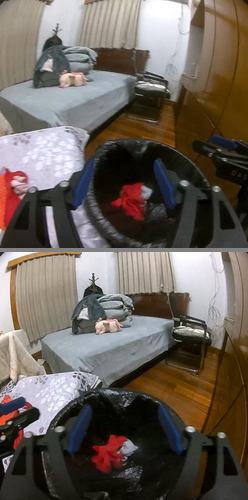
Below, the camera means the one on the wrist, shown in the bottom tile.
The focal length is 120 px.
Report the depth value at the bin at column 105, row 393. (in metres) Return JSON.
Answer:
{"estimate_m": 0.324}
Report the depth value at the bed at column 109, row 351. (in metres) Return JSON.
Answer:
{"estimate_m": 0.868}
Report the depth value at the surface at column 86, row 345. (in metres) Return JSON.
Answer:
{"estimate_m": 0.895}
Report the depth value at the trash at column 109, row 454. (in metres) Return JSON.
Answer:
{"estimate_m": 0.282}
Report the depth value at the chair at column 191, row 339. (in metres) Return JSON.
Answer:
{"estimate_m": 1.088}
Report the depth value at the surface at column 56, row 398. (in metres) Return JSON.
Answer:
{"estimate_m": 0.351}
